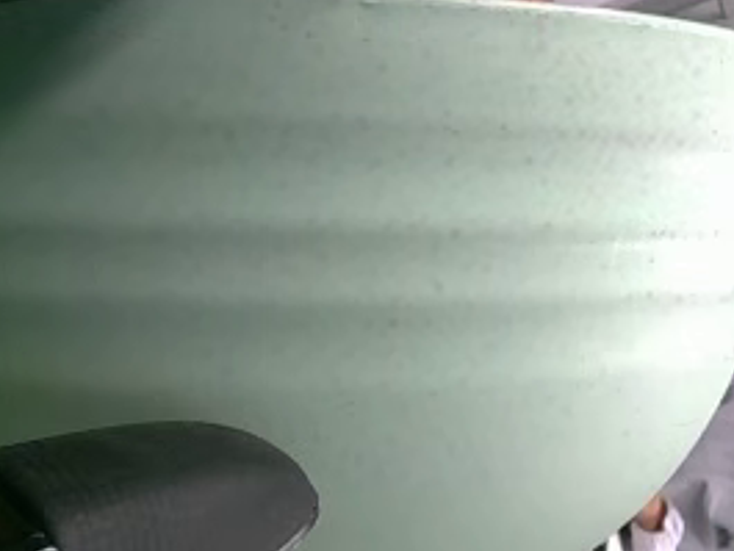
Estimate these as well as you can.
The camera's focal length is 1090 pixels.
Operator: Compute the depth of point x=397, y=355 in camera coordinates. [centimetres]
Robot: 11.5cm
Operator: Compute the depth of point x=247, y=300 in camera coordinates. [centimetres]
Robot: 11.1cm
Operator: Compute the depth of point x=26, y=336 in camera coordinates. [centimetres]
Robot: 11.2cm
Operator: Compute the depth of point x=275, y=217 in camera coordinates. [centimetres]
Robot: 10.9cm
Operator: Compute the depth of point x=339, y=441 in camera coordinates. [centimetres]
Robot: 11.7cm
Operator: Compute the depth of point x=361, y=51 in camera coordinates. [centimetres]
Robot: 10.2cm
